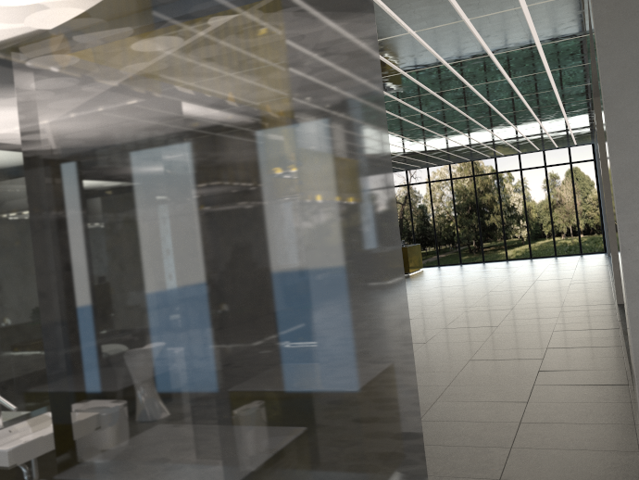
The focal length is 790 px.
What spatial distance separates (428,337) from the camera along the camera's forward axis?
63.1 feet

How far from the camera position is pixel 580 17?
15.5 m

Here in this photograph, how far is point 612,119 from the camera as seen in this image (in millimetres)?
9830

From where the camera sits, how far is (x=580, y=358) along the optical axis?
15215mm

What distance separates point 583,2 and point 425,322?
32.6 ft

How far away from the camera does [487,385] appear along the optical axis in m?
13.3

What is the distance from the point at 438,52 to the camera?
16630 mm

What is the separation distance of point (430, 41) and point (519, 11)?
5.55 feet

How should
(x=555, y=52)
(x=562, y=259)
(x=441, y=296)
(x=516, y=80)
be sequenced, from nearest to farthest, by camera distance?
(x=555, y=52) < (x=516, y=80) < (x=441, y=296) < (x=562, y=259)

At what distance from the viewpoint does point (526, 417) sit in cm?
1105

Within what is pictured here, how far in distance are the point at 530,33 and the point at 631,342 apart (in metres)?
8.11

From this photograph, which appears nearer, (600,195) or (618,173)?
(618,173)

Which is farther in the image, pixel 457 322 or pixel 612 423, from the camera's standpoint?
pixel 457 322

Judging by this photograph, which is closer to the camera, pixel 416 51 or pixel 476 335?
pixel 416 51

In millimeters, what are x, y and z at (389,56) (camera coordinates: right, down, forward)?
(1281, -3560, 16317)

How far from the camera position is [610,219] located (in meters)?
23.0

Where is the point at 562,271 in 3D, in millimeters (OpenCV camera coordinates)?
(9785, 1327, 36921)

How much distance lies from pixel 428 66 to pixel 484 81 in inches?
139

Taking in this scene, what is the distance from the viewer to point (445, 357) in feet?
53.5

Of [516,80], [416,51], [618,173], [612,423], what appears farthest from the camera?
[516,80]

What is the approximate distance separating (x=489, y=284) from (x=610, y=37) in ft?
79.2

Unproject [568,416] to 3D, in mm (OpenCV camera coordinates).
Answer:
(2981, 2217, 10999)

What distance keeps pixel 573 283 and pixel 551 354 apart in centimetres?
1533
